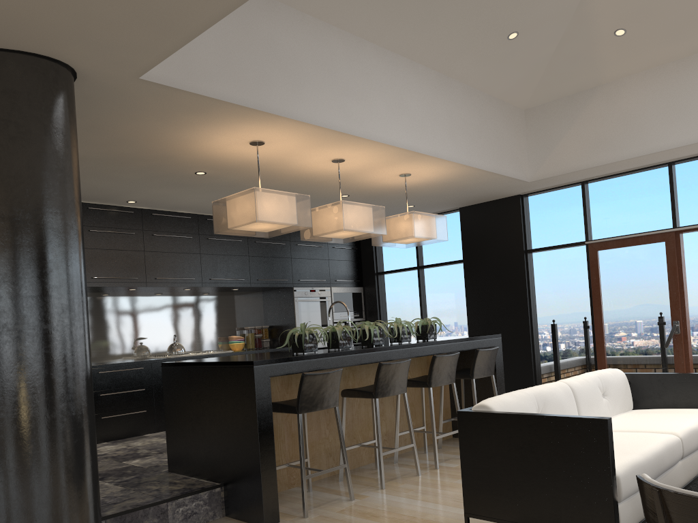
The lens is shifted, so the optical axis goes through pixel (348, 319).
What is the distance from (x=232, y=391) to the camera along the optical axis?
4026 mm

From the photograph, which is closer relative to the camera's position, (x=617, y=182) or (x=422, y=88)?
(x=422, y=88)

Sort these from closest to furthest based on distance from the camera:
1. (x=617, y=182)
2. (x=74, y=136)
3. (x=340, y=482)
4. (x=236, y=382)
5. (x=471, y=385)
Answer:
1. (x=74, y=136)
2. (x=236, y=382)
3. (x=340, y=482)
4. (x=471, y=385)
5. (x=617, y=182)

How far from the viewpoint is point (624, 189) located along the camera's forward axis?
21.8 feet

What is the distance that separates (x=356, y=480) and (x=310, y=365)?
1.24 m

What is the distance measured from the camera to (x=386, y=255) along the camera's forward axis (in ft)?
29.7

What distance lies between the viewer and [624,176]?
665cm

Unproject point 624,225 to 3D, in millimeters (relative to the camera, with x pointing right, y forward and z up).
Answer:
(3056, 6670, 1036)

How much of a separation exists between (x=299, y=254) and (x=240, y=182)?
8.24 feet

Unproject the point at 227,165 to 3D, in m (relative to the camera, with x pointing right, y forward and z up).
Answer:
(-1.07, 5.27, 1.35)

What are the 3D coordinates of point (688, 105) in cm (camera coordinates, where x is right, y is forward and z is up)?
(318, 564, 201)

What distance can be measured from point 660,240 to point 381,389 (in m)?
3.73

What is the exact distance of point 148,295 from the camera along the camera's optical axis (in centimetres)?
745

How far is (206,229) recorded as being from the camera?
23.9ft

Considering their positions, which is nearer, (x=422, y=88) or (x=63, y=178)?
(x=63, y=178)

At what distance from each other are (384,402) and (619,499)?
119 inches

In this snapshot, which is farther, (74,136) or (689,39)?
(689,39)

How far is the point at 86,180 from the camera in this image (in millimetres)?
5463

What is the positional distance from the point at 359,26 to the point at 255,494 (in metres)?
3.58

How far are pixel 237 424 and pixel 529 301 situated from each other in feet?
15.2

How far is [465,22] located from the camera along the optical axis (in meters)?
5.00

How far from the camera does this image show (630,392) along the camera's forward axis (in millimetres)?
4495

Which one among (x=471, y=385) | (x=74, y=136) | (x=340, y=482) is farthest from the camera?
(x=471, y=385)
